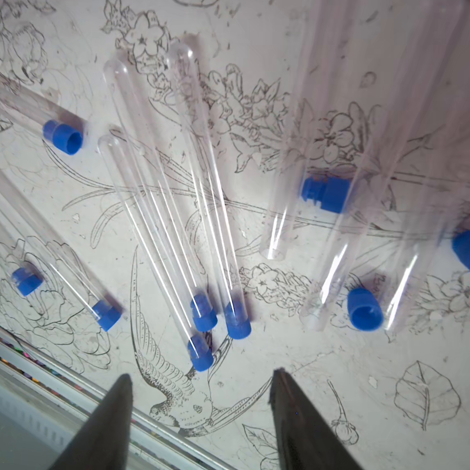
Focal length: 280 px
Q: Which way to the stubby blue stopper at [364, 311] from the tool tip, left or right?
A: right
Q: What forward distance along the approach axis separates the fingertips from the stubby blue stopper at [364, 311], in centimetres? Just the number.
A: 4.8
